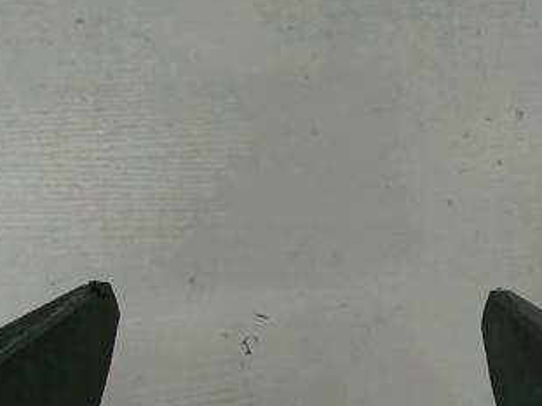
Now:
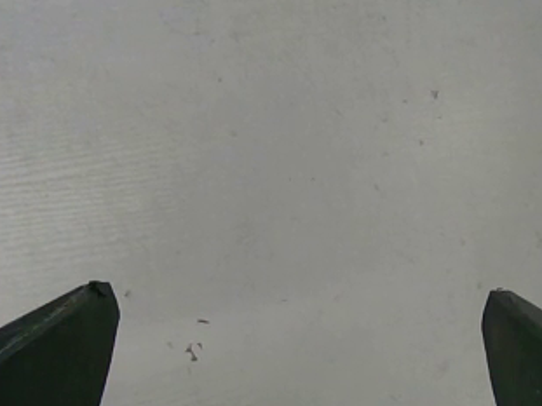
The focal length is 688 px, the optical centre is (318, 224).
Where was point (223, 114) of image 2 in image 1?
[307, 111]
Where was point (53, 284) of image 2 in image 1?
[121, 261]
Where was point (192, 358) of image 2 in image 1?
[247, 351]
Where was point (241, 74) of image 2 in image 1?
[329, 73]
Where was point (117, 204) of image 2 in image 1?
[192, 189]
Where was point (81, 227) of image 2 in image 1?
[154, 208]
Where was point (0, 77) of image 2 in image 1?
[95, 51]
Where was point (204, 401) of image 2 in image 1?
[253, 395]
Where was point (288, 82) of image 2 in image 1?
[374, 87]
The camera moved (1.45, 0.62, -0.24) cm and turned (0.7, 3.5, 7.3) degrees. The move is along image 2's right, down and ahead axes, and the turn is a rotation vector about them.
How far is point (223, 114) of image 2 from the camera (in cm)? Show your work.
In image 1: (307, 111)
Lens distortion: small
Without the rotation = (307, 111) rotated by (-0.7, -3.5, -7.3) degrees = (251, 124)
Disparity in x = 251 - 223 = 28 px
Pixels from centre = 251 - 318 = -67 px
Depth = (focal length * move right - pixels from centre * move ahead) / disparity = (688 * 1.45 - (-67) * (-0.24)) / 28 = (997.6 - 16.08) / 28 = 981.52 / 28 = 35.1 cm
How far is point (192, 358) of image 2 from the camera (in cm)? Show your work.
In image 1: (247, 351)
Lens distortion: small
Without the rotation = (247, 351) rotated by (-0.7, -3.5, -7.3) degrees = (222, 371)
Disparity in x = 222 - 192 = 30 px
Pixels from centre = 222 - 318 = -96 px
Depth = (focal length * move right - pixels from centre * move ahead) / disparity = (688 * 1.45 - (-96) * (-0.24)) / 30 = (997.6 - 23.04) / 30 = 974.56 / 30 = 32.5 cm
